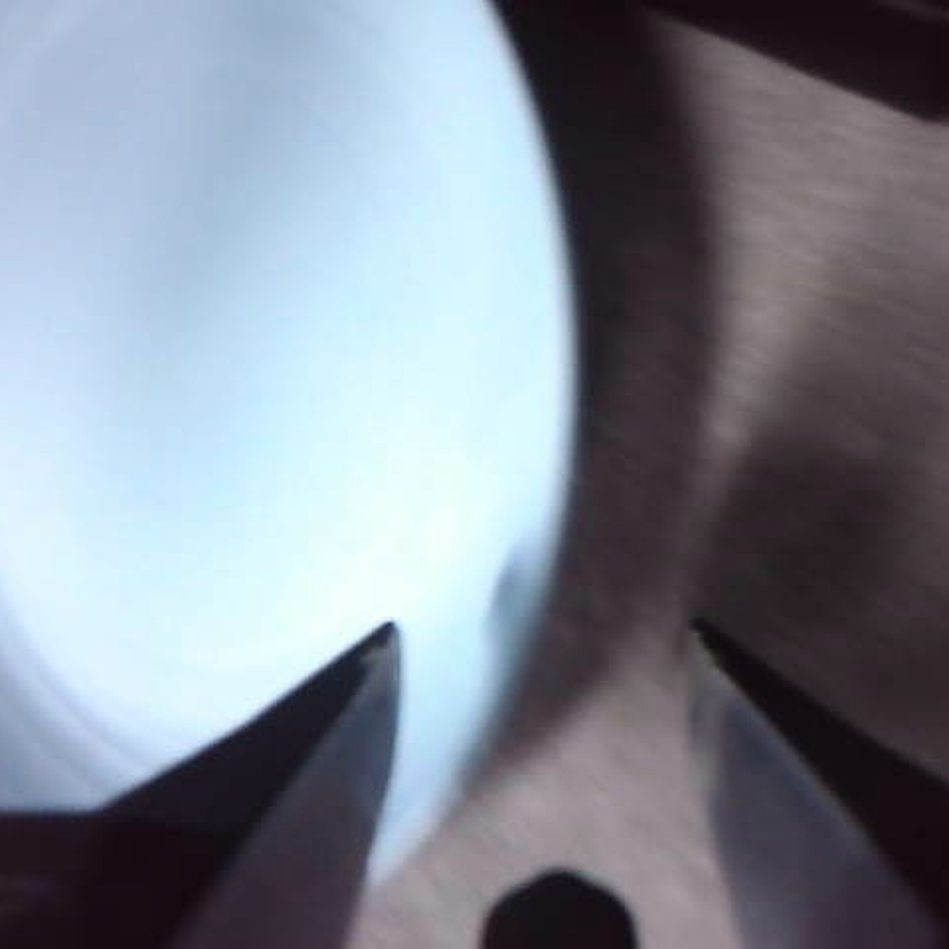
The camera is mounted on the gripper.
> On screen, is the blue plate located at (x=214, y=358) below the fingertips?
no
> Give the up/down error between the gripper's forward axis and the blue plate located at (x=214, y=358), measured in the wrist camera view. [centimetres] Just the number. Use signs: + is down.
-3.1
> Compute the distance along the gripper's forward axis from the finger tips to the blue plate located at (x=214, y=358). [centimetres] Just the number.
5.1
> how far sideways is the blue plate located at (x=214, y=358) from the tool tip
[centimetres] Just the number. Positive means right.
-6.3
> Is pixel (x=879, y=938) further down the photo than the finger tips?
yes
